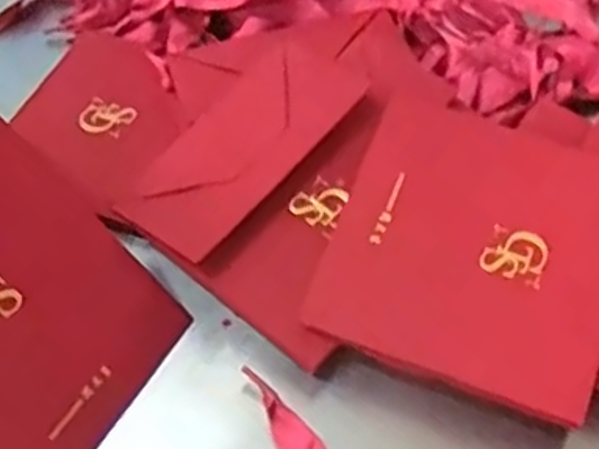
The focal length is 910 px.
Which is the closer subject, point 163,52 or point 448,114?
point 448,114

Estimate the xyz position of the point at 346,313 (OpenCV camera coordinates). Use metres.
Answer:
(0.023, 0.043, 0.439)

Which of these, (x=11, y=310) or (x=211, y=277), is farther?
(x=211, y=277)

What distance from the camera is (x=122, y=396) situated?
1.432 feet

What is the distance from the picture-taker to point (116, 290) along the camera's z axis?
446 millimetres

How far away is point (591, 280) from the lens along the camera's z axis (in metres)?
0.436

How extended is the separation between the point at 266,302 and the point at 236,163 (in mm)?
76

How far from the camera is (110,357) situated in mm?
434

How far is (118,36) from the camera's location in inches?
23.75

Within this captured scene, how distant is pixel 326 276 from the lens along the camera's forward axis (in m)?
0.446

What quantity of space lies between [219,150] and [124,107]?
0.343ft

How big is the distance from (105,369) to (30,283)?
0.054 meters

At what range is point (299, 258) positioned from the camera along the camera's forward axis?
460mm

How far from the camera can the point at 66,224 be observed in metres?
0.439

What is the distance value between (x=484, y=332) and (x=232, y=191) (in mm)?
144

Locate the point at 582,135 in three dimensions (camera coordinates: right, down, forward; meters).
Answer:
(0.156, -0.049, 0.497)

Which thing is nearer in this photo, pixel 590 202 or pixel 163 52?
pixel 590 202

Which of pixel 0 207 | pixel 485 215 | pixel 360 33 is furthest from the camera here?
pixel 360 33

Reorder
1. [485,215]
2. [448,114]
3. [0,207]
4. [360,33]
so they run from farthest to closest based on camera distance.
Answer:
[360,33], [448,114], [485,215], [0,207]

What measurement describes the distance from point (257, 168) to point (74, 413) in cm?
15.0

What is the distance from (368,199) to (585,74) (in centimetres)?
18.7

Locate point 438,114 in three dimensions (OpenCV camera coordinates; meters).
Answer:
(0.076, -0.060, 0.496)

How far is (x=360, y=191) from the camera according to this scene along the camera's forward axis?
18.37 inches
